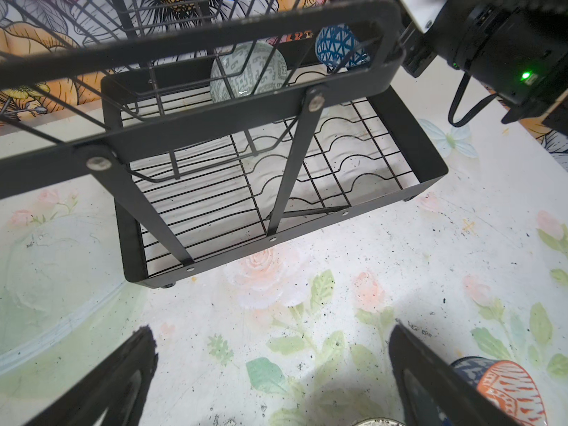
sensor-to-pixel (x=367, y=231) distance:
14.2in
pixel (x=42, y=251) ↔ pixel (x=7, y=101) distance:
9.5in
closer one (pixel (x=42, y=251), pixel (x=7, y=101)):
pixel (x=42, y=251)
measured depth of pixel (x=202, y=391):
10.5in
pixel (x=436, y=48) ↔ pixel (x=367, y=231) distance:
8.5in
lens-to-pixel (x=436, y=48) distance:
9.2in
pixel (x=383, y=232) depth:
14.3in
pixel (x=76, y=219) camera distance:
12.2in
